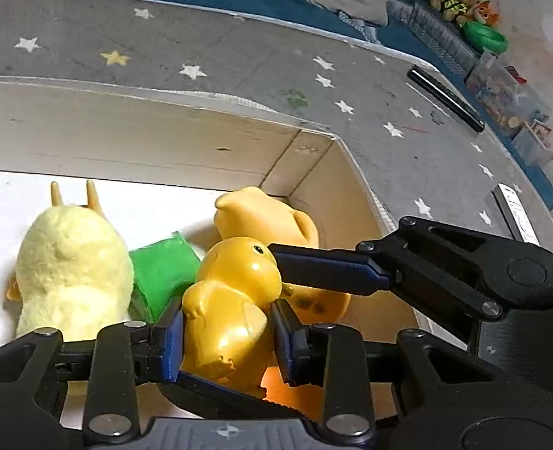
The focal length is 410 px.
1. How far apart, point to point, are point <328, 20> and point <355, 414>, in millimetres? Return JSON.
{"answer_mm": 1754}
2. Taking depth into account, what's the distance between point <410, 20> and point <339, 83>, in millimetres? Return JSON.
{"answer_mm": 2022}
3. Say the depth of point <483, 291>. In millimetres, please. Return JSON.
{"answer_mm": 140}
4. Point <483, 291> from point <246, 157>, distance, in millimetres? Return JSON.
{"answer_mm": 169}
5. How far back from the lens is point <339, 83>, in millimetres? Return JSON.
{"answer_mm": 474}
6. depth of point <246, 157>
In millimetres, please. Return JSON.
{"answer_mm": 259}
